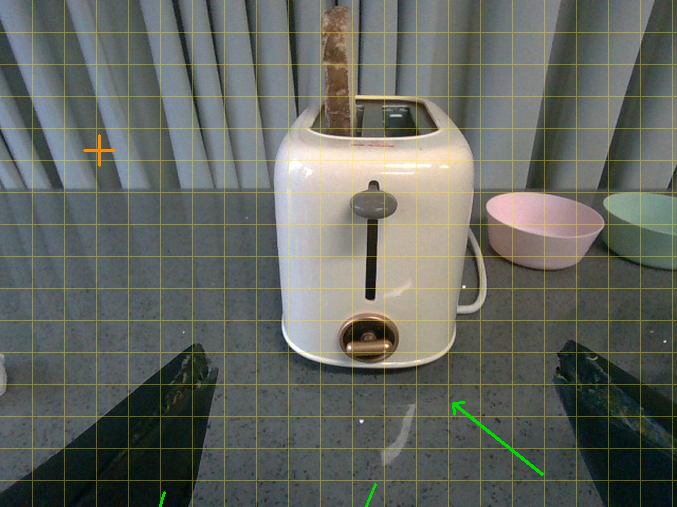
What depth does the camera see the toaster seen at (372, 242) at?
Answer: 0.236 meters
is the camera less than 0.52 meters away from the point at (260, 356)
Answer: Yes
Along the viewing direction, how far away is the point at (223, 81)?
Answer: 0.564 meters
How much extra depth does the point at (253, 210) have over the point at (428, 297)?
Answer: 0.304 meters
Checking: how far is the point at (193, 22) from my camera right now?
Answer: 0.516 meters
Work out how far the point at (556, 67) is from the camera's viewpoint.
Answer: 0.565 meters
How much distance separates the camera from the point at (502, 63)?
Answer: 0.542 meters
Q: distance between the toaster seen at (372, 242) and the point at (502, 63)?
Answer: 0.437 meters
